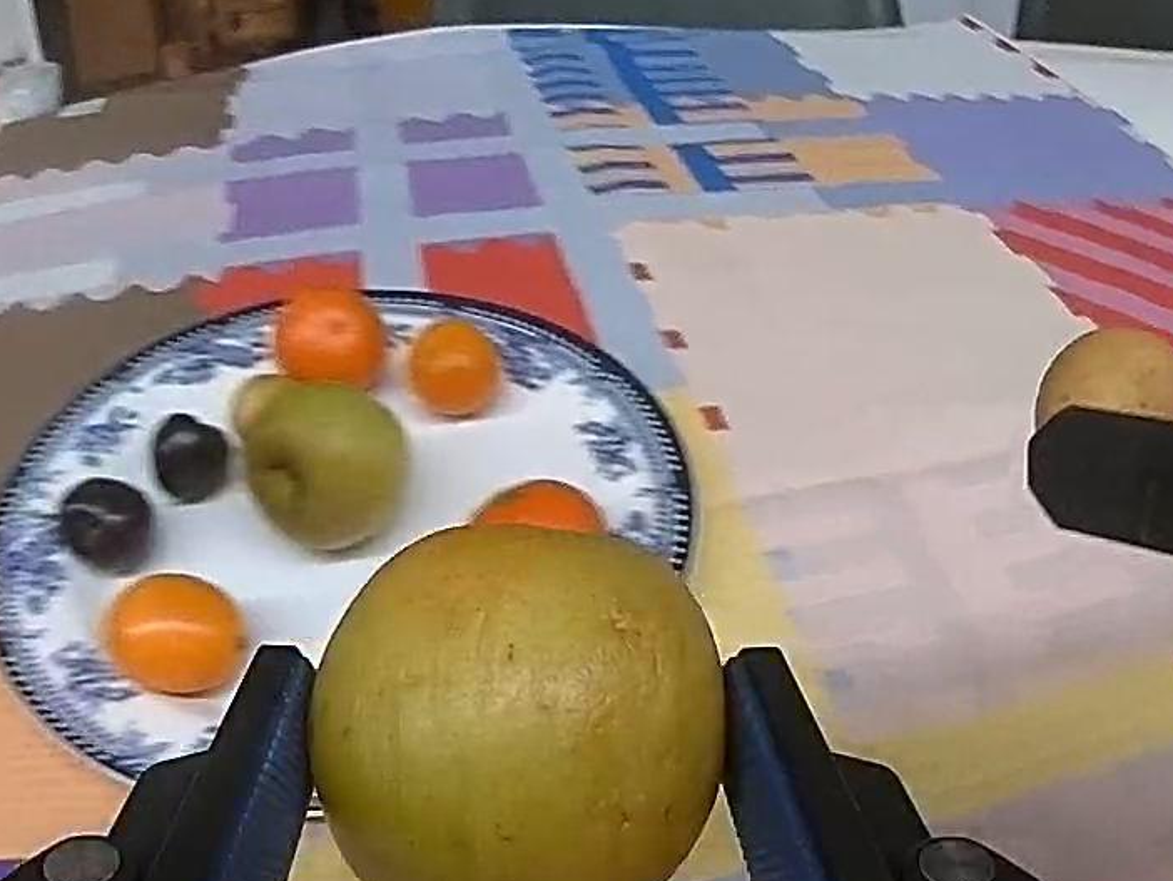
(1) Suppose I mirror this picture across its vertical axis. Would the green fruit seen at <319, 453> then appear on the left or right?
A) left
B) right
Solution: B
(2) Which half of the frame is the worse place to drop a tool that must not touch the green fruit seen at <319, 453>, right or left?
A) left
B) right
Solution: A
